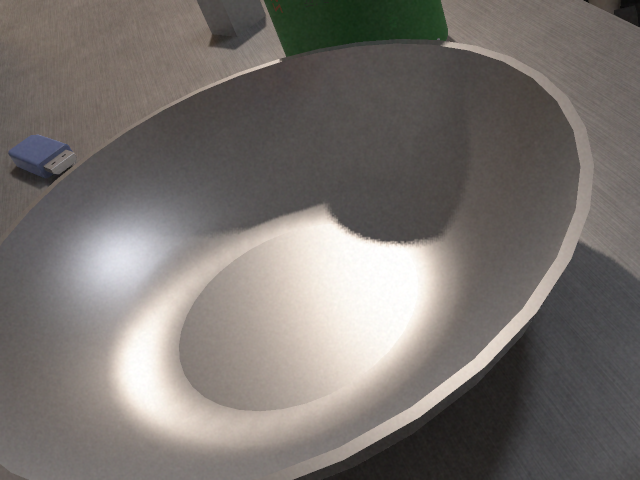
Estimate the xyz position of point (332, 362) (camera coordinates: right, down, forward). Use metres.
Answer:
(0.003, 0.034, 0.212)

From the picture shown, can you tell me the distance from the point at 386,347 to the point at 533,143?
0.070m

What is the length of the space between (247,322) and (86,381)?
5.0 cm

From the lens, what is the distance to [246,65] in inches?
15.62

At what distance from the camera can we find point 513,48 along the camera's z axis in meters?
0.319

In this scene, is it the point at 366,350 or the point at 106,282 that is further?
the point at 106,282

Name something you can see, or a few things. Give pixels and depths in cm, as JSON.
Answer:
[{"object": "plug", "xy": [42, 156], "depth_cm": 37.2}]

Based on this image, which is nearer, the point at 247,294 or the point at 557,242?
the point at 557,242

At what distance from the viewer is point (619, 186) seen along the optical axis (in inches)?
9.21

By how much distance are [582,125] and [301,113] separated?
0.382 ft

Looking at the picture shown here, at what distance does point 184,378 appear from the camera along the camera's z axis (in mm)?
227

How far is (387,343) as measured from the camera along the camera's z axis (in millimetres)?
211

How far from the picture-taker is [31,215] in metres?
0.255

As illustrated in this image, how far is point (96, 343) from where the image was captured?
9.42 inches

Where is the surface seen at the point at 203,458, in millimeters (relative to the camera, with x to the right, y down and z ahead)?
(-30, 55, 195)

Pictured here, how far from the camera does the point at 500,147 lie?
0.227 metres

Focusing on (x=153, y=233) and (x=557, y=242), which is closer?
(x=557, y=242)

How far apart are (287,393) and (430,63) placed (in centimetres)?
11.8
